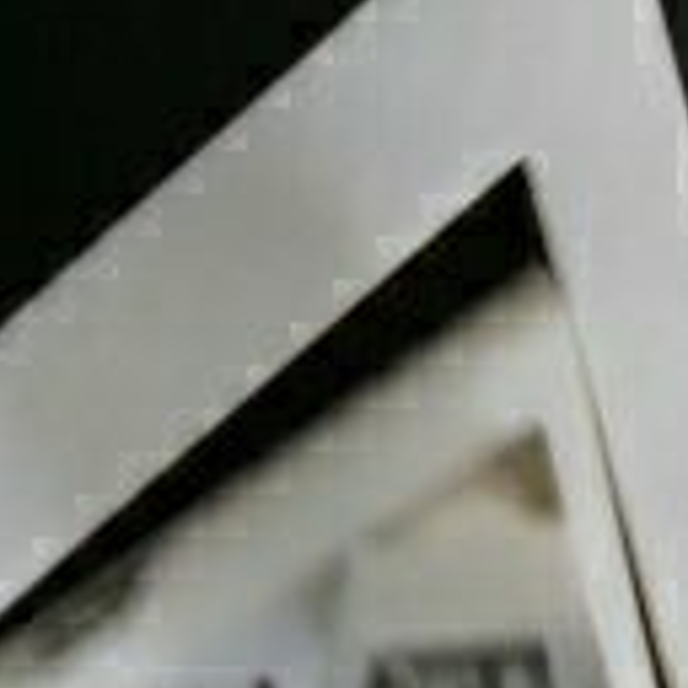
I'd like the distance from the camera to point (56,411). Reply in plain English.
Estimated at 5.0 inches.
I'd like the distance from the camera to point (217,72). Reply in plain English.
Estimated at 5.7 inches.
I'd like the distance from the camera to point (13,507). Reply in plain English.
Estimated at 5.0 inches.
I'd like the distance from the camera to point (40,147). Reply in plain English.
Estimated at 6.0 inches.
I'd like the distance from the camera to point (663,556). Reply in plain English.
Estimated at 4.5 inches.
